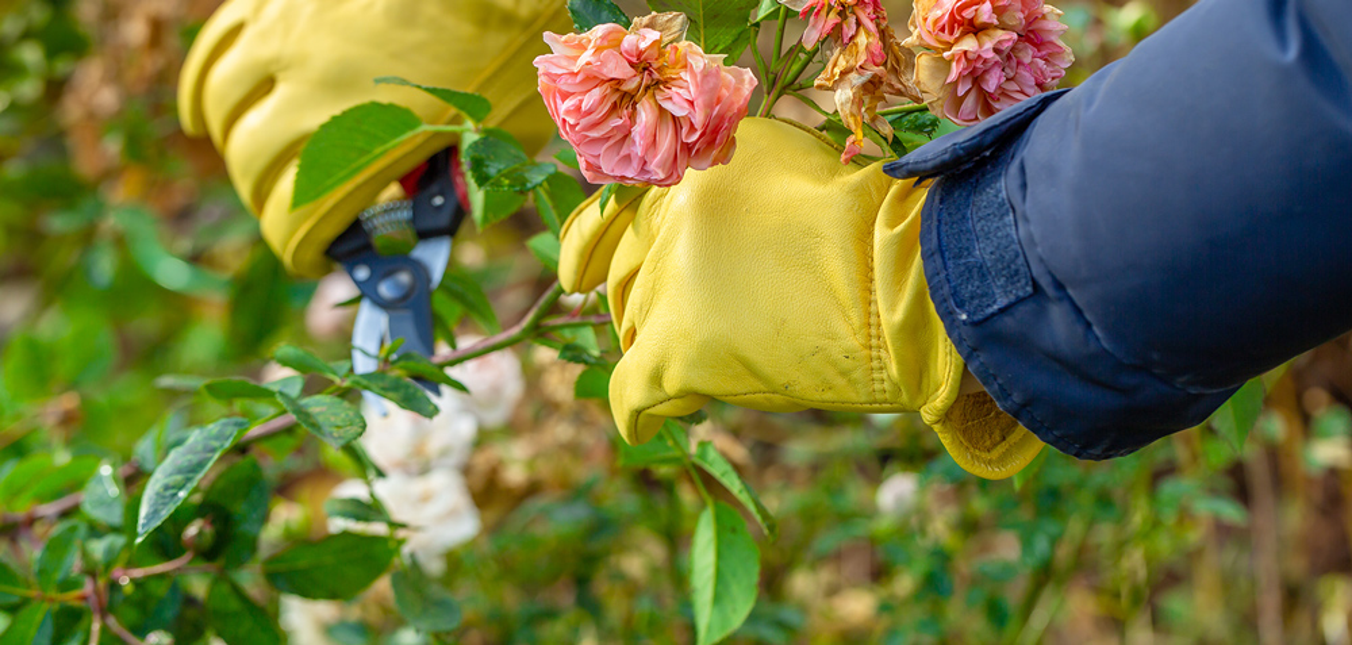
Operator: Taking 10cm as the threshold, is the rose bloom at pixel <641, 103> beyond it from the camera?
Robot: Yes.
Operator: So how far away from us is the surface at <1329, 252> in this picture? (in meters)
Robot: About 0.279m.
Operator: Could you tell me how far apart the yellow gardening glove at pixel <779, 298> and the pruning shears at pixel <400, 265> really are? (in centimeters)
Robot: About 20.8cm.
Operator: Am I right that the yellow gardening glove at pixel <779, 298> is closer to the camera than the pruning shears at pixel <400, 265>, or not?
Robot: Yes.
